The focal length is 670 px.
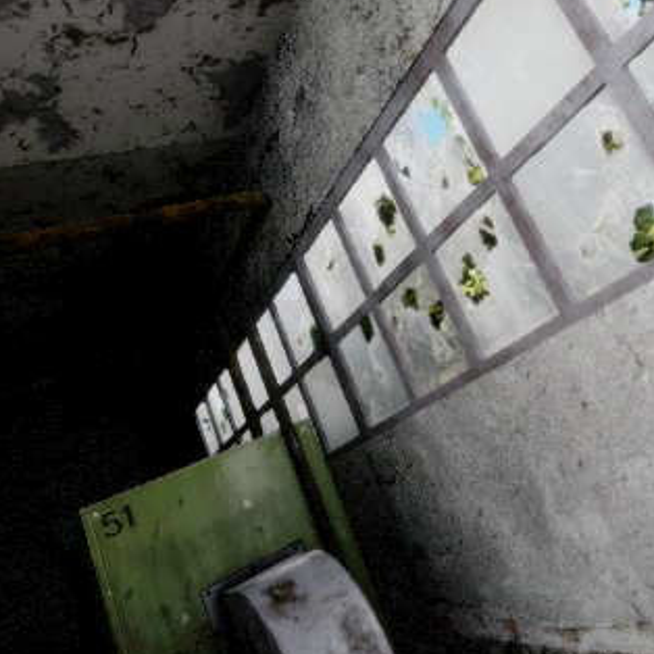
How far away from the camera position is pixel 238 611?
559cm

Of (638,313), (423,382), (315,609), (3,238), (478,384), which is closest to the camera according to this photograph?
(638,313)

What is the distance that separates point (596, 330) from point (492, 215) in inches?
293

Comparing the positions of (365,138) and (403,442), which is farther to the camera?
(403,442)

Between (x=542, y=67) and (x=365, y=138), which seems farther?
(x=542, y=67)

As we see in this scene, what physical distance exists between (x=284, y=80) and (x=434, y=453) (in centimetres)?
436

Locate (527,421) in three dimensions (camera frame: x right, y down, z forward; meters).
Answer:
(1.61, 0.73, 5.30)

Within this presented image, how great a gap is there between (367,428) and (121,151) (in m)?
4.46

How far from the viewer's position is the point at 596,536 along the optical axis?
4980 millimetres

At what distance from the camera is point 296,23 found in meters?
6.78

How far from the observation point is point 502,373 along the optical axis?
5.40 meters

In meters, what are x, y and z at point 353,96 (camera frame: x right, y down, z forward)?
(0.26, -2.24, 6.21)

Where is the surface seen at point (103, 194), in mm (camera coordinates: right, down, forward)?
(-2899, -1819, 9207)

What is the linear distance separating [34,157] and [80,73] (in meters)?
1.50

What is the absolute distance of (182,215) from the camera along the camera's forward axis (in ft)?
16.3

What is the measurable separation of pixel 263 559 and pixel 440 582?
2157 mm

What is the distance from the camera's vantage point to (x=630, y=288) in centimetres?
403

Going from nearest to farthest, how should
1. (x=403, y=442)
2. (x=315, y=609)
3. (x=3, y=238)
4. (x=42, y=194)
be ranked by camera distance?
(x=3, y=238)
(x=315, y=609)
(x=403, y=442)
(x=42, y=194)

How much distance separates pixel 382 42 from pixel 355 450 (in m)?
4.88

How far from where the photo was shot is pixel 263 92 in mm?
7978

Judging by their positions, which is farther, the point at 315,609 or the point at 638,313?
the point at 315,609

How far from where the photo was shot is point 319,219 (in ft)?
25.2

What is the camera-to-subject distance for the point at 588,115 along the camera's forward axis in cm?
706
